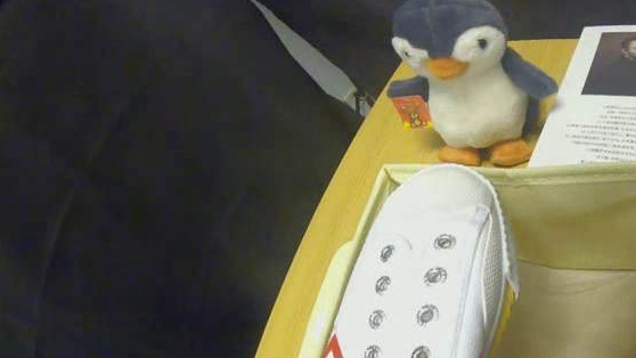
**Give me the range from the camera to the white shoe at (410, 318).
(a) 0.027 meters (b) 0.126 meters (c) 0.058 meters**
(b) 0.126 meters

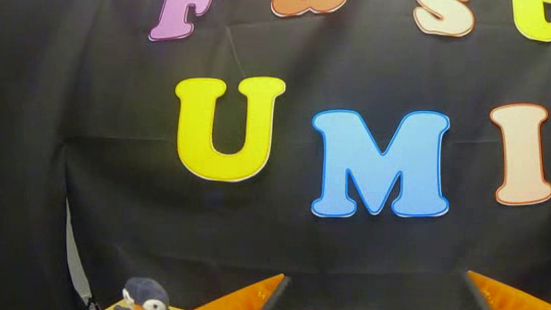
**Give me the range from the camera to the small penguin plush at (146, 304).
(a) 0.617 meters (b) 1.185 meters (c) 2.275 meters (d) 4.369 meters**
(a) 0.617 meters

